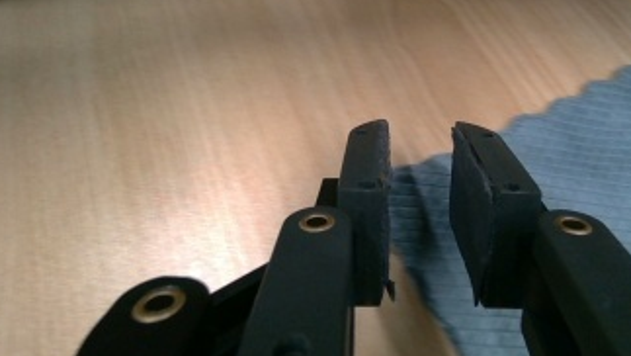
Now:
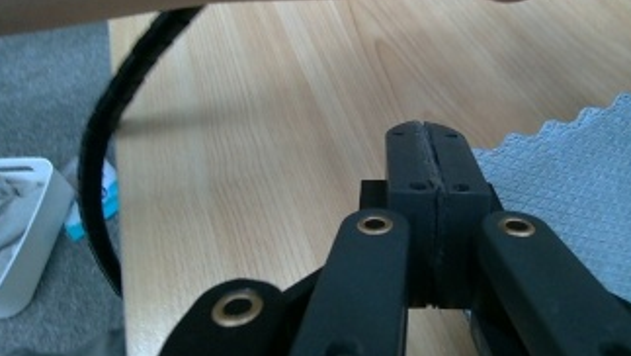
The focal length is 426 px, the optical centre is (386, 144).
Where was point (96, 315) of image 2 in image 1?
hidden
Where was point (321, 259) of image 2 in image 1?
[240, 155]
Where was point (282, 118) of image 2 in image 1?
out of view
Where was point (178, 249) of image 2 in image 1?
[44, 146]
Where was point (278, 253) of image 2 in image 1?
[181, 149]
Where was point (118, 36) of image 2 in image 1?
out of view
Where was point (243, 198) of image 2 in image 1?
[138, 80]
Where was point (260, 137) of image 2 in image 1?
[168, 5]
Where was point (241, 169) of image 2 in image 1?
[139, 44]
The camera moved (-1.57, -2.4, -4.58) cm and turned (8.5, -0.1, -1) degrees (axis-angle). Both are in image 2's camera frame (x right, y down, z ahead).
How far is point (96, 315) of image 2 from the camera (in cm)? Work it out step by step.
Same point in image 1: hidden, so can't triangulate
Depth by eye ~ 75.7 cm
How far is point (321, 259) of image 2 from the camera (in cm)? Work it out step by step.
Same point in image 1: (240, 155)
Lens distortion: small
Without the rotation = (240, 155) rotated by (-8.5, 0.1, 1) degrees = (238, 216)
Parallax in x = 238 - 321 = -83 px
Pixels from centre = 238 - 386 = -148 px
Depth = (focal length * move right - pixels from centre * move ahead) / parallax = (426 * (-1.57) - (-148) * (-4.58)) / (-83) = (-668.82 - 677.84) / (-83) = -1346.66 / (-83) = 16.2 cm
